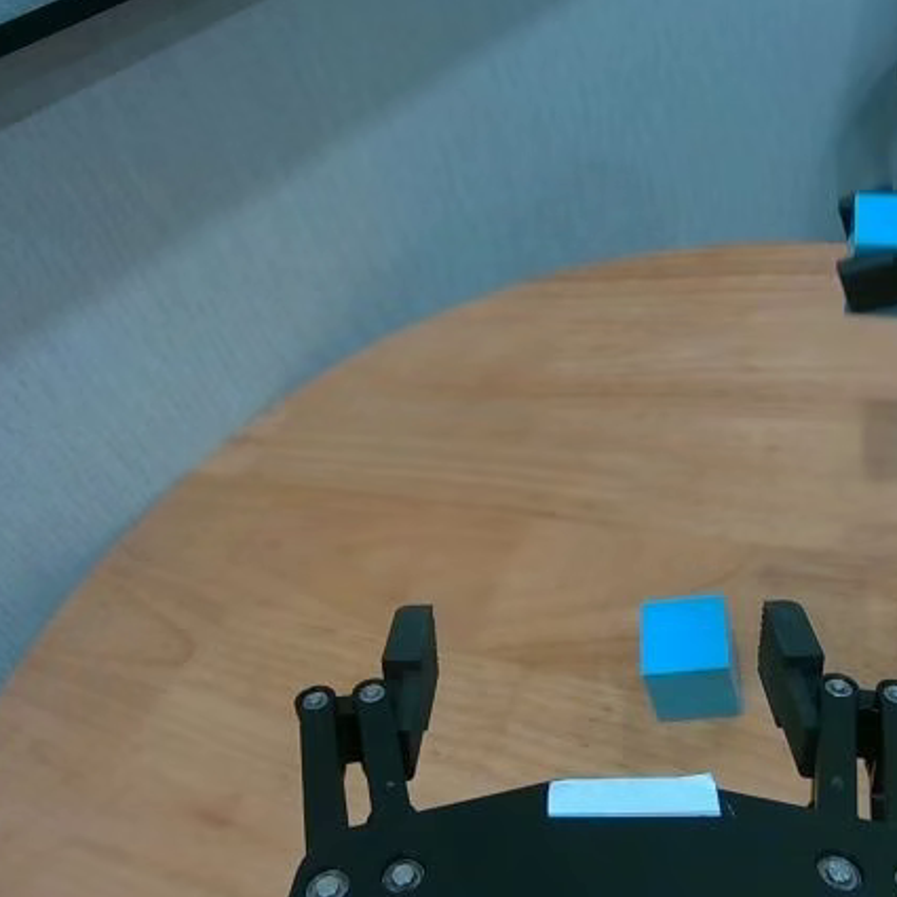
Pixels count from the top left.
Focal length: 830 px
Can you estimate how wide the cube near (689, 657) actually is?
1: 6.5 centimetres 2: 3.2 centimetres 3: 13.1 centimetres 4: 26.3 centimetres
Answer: 2: 3.2 centimetres
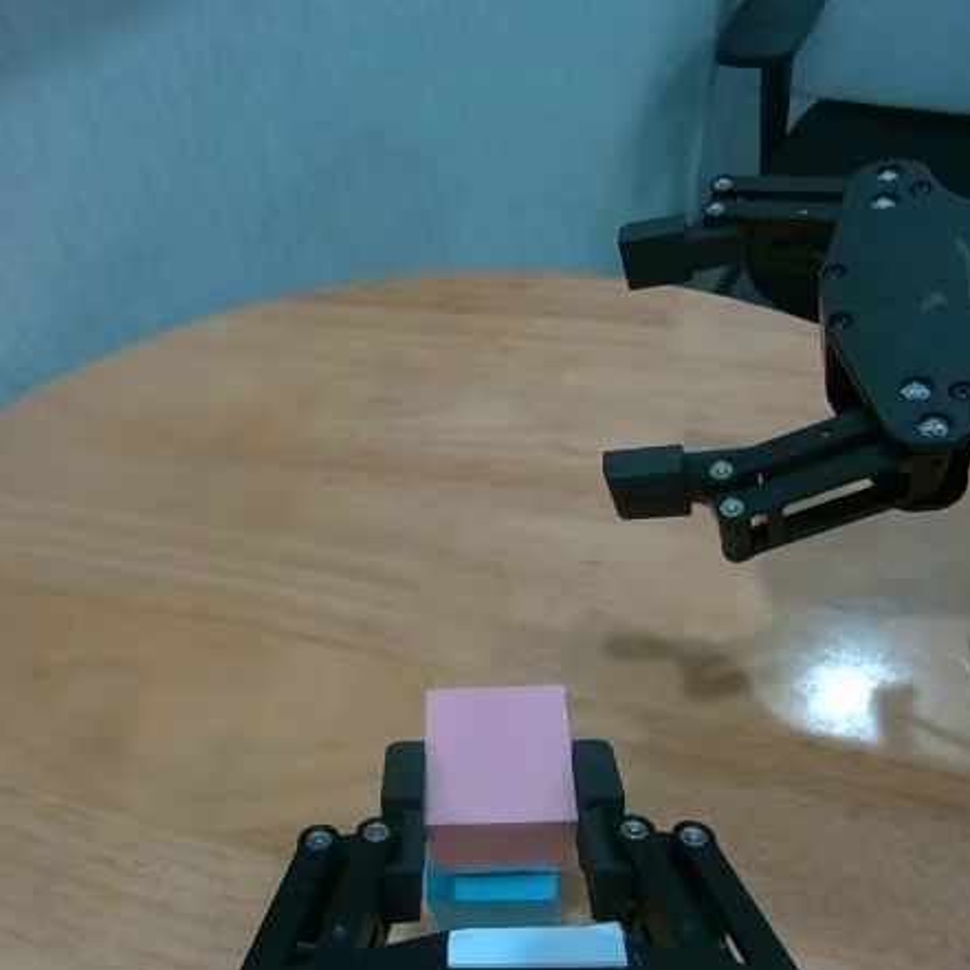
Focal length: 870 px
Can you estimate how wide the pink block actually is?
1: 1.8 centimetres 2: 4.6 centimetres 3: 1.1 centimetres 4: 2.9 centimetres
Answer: 4: 2.9 centimetres
